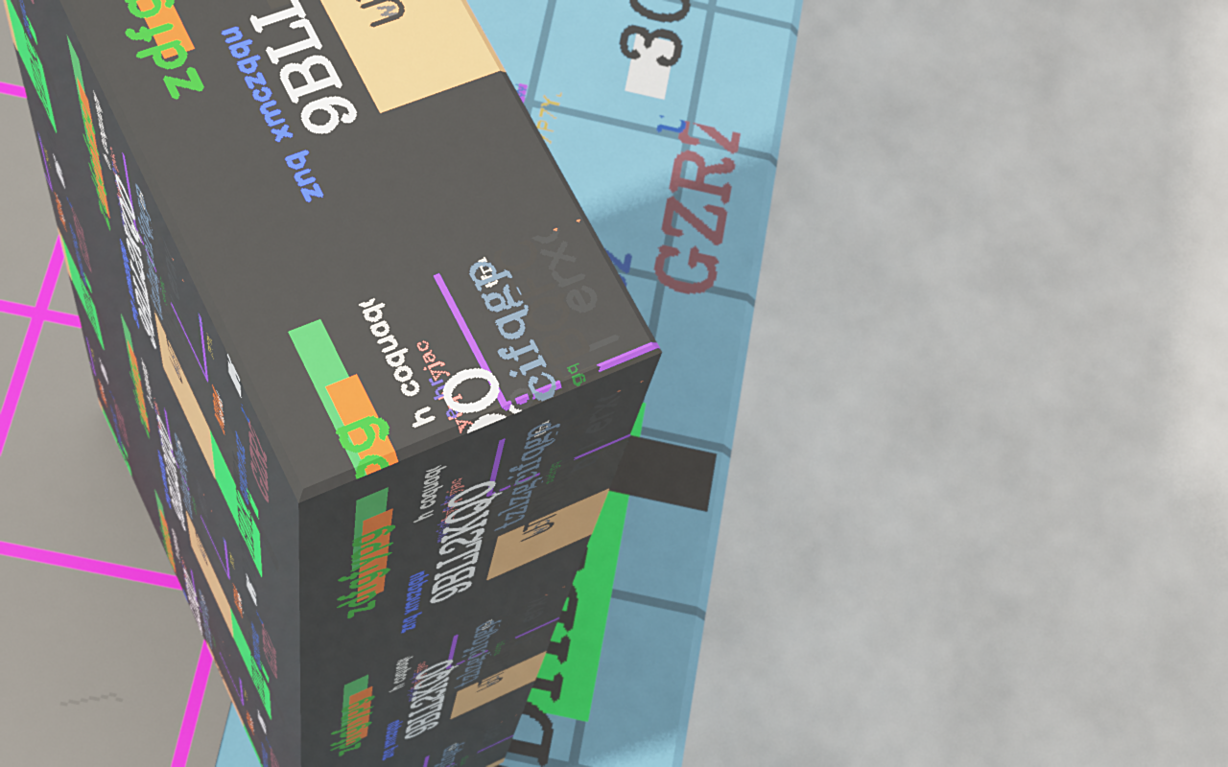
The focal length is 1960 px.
Between the spot at pixel (377,516) and the spot at pixel (925,343), the one more in the foreground is the spot at pixel (377,516).
The distance from the camera to the spot at pixel (378,44) is 19.5 centimeters.
Relative to the camera, the spot at pixel (537,274) sits at a depth of 18.7 centimeters.
The spot at pixel (984,287) lies at roughly 111.9 centimeters from the camera.
From the camera, the spot at pixel (492,29) is more distant than the spot at pixel (529,516) by 18.6 centimeters.
The actual distance between the spot at pixel (378,44) and the spot at pixel (377,516) is close to 4.7 centimeters.
